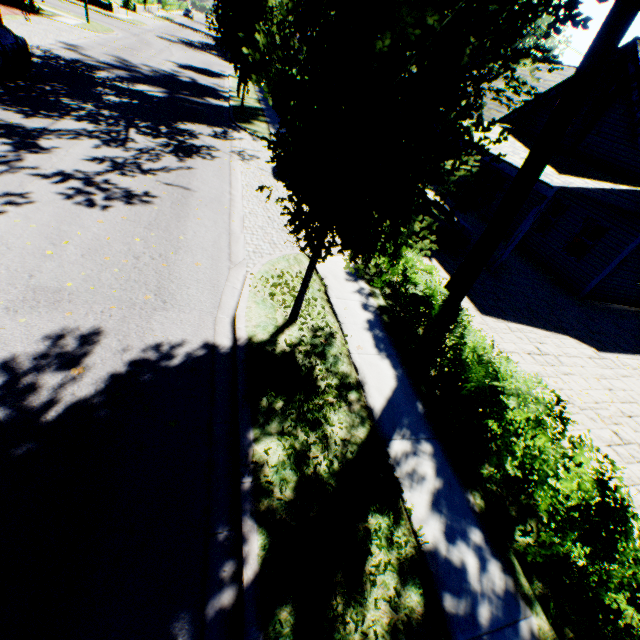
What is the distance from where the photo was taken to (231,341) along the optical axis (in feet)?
18.4

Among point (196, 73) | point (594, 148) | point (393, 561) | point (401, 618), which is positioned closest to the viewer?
point (401, 618)

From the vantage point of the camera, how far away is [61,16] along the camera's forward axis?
23.9 meters

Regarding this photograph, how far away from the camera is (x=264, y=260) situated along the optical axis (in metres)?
7.63

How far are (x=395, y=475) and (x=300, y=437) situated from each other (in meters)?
1.45

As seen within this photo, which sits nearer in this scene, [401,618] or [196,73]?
[401,618]

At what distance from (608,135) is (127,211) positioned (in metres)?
17.1

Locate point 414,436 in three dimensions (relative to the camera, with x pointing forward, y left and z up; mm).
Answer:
(5148, -1520, -1874)

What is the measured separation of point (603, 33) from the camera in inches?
195

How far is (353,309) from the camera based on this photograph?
7.26 meters

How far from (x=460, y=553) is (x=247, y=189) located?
35.0 feet

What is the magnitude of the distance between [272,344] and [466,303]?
6.45 metres

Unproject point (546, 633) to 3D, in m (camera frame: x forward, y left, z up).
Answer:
(3.65, -2.58, -3.57)

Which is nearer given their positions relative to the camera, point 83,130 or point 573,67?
point 83,130

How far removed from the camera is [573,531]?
3.62 m

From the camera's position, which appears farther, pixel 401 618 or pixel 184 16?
pixel 184 16

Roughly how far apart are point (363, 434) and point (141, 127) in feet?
44.6

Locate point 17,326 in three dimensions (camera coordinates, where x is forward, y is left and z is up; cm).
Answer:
(456, 431, -9)

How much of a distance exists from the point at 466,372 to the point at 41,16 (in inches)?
1373

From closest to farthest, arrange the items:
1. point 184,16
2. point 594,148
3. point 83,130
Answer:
point 83,130 < point 594,148 < point 184,16

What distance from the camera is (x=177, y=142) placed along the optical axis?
12.0 meters

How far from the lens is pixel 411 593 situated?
11.6ft

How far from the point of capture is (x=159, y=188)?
8852 mm
